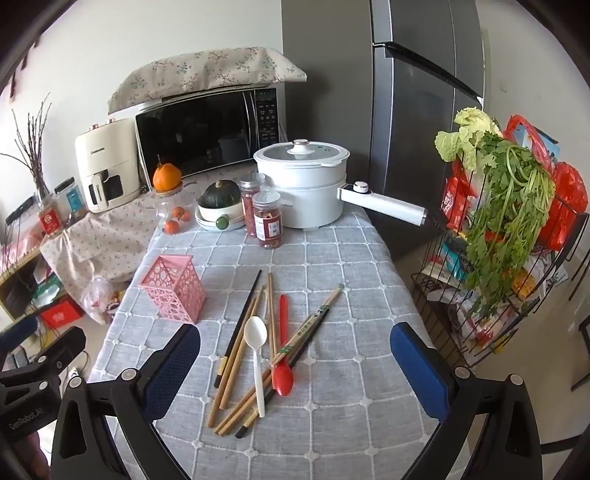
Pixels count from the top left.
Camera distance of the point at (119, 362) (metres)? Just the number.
0.277
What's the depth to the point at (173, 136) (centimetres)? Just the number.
51.7
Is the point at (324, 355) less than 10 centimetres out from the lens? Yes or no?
no
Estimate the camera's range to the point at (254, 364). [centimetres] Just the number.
29.4
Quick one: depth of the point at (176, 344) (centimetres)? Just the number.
8.3
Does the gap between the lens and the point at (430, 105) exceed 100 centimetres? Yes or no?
no
